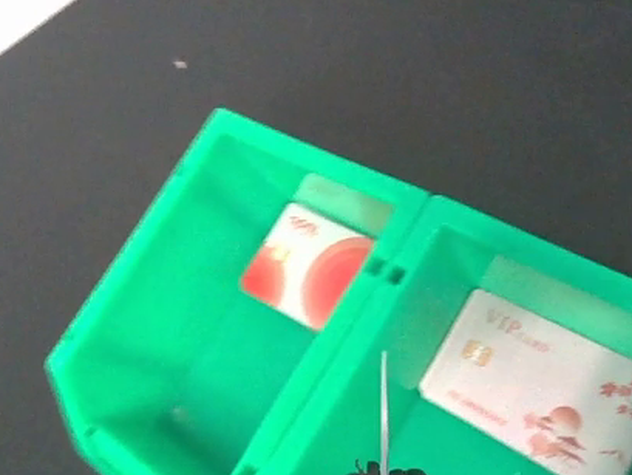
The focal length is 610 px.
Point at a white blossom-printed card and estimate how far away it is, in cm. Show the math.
Position in the image: (575, 406)
Edge pixels: (513, 449), (573, 332)
Apparent size = sqrt((573 - 513)^2 + (449 - 332)^2) = 131 px
Physical size: about 5.5 cm
Distance = focal length * physical size / apparent size = 610 * 5.5 / 131 = 25.6 cm
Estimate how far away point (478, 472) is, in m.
0.260
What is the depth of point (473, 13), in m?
0.351
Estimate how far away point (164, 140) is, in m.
0.403
